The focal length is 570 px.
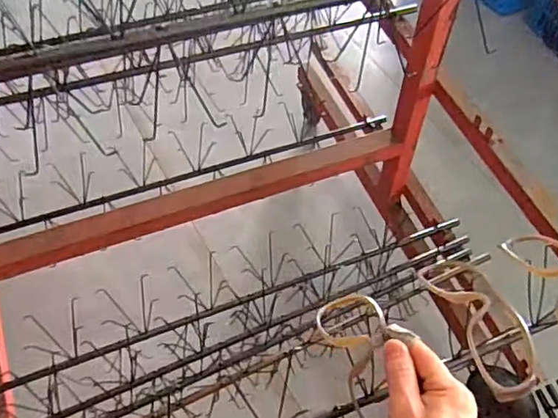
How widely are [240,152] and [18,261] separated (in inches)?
15.06

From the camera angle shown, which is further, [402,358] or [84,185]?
[84,185]

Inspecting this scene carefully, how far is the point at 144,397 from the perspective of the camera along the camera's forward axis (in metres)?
0.77

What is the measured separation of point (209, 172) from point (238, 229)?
147 millimetres

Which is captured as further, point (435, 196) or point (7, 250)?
point (435, 196)

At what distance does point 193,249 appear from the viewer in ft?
3.48

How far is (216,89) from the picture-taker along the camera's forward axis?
855mm

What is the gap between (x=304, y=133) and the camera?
4.223 feet

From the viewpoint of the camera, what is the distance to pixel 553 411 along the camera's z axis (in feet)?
2.74

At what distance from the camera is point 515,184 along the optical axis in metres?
0.68

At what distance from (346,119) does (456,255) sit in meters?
0.38

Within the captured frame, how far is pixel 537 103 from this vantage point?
1288 mm

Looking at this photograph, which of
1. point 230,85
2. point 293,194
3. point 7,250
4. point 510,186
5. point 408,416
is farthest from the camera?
point 293,194

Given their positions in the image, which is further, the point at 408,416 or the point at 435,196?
the point at 435,196

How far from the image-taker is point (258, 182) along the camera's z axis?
0.90 metres

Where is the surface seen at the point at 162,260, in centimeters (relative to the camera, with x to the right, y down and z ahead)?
(-20.6, 9.2, 103.2)

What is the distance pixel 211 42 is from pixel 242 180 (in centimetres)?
20.6

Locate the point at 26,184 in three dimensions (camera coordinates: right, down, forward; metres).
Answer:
(-0.372, -0.036, 0.873)

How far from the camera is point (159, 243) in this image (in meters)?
1.03

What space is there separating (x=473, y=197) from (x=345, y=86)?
34.0 centimetres

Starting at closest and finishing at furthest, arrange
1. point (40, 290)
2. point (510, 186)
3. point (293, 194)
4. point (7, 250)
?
point (510, 186) < point (7, 250) < point (40, 290) < point (293, 194)

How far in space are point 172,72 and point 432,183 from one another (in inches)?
23.33

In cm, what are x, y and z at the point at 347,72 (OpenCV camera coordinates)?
(13.7, -27.1, 113.2)
